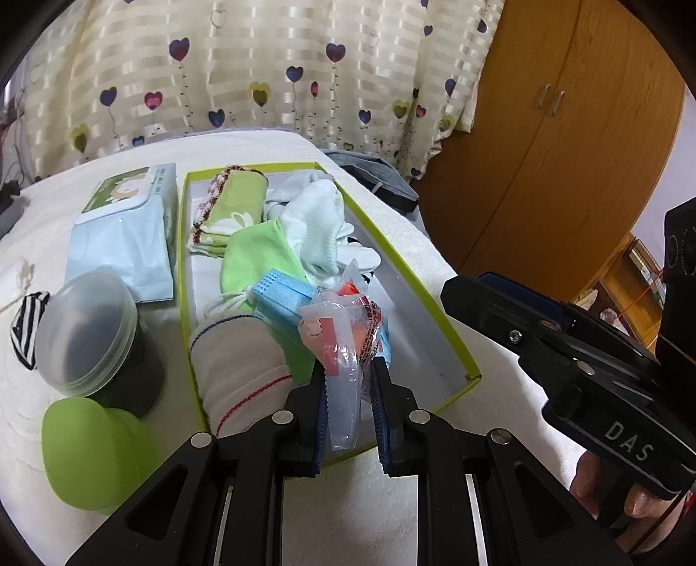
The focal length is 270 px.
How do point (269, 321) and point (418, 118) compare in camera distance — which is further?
point (418, 118)

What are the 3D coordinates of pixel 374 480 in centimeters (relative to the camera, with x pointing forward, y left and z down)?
(12.3, -1.5, 10.2)

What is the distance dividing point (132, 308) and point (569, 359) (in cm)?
17.6

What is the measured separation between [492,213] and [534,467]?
929 mm

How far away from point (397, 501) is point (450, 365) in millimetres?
93

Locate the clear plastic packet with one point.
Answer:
(346, 344)

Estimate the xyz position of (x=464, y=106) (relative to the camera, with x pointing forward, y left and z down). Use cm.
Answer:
(69.3, -40.5, -65.5)

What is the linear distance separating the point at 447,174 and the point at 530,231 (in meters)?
0.379

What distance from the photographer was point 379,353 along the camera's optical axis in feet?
0.373

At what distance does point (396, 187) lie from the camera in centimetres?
61.7

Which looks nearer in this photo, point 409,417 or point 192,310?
point 409,417

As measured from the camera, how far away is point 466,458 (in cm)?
6.2

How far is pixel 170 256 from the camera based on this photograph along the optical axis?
14.3 centimetres

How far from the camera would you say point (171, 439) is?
108 mm

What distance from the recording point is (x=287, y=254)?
15.9 centimetres

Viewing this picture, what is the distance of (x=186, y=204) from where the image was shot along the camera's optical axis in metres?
0.202

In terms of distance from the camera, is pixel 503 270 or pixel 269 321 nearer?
pixel 269 321

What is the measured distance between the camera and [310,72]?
521mm

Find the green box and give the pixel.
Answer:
(439,313)
